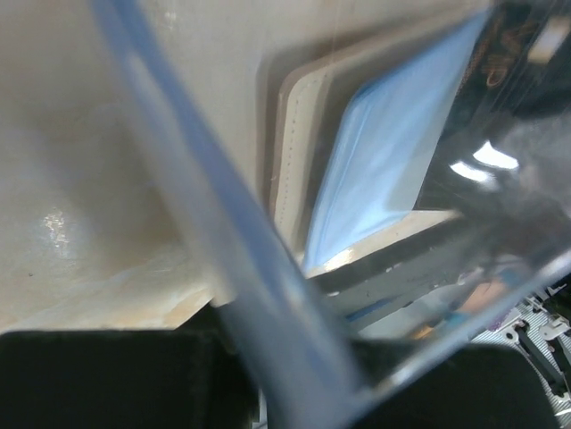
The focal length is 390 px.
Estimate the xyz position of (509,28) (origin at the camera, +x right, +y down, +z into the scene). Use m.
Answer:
(0.064, -0.054, 0.114)

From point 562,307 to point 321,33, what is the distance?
410mm

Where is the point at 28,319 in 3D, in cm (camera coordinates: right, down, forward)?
(-7.2, 2.9, 10.2)

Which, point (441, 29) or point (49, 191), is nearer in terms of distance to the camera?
point (49, 191)

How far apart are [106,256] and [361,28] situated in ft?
0.282

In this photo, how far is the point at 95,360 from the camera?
0.031 meters

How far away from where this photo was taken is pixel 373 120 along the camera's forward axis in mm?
109

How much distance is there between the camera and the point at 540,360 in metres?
1.257

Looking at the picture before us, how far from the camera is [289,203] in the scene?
0.128 metres

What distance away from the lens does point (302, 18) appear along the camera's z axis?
0.079 meters

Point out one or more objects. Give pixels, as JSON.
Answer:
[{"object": "clear sheet", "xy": [202, 188]}]

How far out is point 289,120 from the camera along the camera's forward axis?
0.100m

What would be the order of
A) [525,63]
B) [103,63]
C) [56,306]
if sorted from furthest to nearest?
1. [525,63]
2. [56,306]
3. [103,63]

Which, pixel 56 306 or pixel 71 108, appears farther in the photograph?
pixel 56 306

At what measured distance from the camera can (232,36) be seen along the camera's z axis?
0.073 metres

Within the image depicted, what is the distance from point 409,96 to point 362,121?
15 millimetres

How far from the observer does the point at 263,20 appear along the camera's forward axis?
7.4 centimetres
